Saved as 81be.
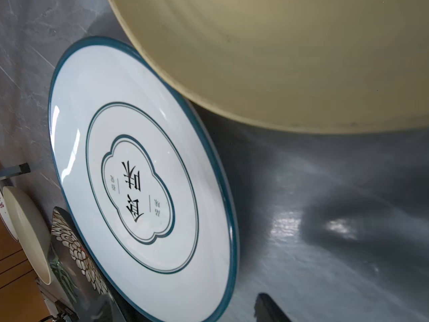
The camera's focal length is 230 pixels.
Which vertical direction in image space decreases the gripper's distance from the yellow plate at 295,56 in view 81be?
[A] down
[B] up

B

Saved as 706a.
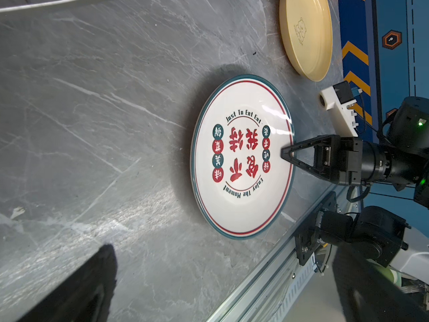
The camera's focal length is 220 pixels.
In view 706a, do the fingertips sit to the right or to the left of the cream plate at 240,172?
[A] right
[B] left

B

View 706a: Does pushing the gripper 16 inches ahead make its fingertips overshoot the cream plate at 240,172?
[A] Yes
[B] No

A

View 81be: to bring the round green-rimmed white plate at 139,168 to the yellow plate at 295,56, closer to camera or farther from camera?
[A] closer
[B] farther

A

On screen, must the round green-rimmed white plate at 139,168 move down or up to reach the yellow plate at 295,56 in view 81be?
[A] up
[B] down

A

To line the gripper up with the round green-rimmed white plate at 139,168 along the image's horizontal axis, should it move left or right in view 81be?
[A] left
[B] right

A

